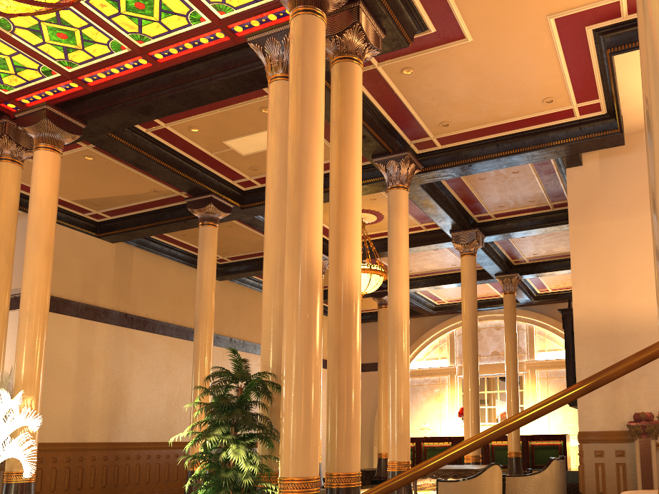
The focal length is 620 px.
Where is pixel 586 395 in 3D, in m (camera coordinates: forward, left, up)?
(9.55, -4.22, -2.39)

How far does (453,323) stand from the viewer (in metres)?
22.4

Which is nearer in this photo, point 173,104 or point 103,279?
point 173,104

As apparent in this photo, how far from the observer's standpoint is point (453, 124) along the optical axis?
10183mm

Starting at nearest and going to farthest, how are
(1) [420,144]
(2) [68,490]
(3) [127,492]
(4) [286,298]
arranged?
(4) [286,298], (1) [420,144], (2) [68,490], (3) [127,492]

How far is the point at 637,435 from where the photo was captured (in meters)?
8.62

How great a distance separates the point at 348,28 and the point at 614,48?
3369 mm

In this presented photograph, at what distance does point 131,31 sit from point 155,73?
2.69 ft

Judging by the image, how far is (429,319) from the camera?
76.2ft

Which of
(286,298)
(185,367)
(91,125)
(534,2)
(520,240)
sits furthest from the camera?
(185,367)

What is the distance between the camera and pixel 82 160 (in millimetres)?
11788

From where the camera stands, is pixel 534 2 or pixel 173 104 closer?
pixel 534 2

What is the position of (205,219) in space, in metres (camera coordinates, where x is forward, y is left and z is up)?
(12.31, 2.33, 0.48)

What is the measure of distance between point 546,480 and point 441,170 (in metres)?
5.53

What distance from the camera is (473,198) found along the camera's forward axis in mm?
13006

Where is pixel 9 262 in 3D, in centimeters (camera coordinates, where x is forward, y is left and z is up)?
(950, 455, -27)

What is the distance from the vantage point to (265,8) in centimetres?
777

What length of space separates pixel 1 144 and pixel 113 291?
5.70 meters

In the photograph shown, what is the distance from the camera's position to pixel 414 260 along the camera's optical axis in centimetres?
1726

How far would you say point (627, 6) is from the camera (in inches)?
295

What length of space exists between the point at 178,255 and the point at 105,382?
379cm

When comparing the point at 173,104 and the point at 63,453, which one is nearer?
the point at 173,104

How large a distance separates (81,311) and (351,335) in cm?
959
